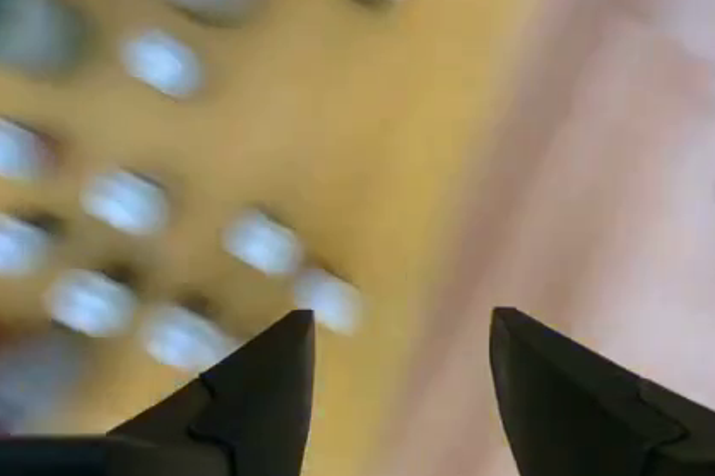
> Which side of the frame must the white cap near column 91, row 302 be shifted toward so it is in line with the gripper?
right
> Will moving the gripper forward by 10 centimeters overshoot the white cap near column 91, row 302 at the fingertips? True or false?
true
